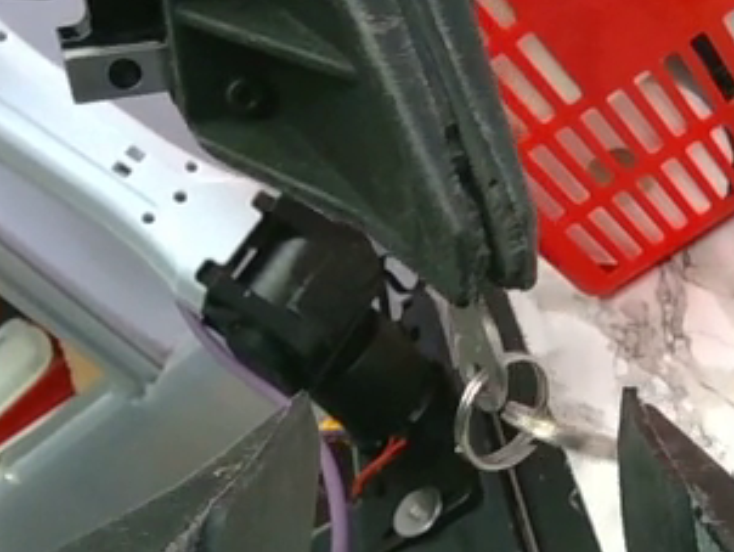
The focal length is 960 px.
Of the two, pixel (137, 268) and pixel (66, 358), which is closest to the camera?

pixel (137, 268)

Distance from camera to pixel (100, 453): does it exceed 60 in? Yes or no?

no

I'm trying to tell which is farther from the camera, pixel (385, 538) or pixel (317, 159).

pixel (385, 538)

Report the depth value at pixel (32, 356). I need it in inches.

80.6 in

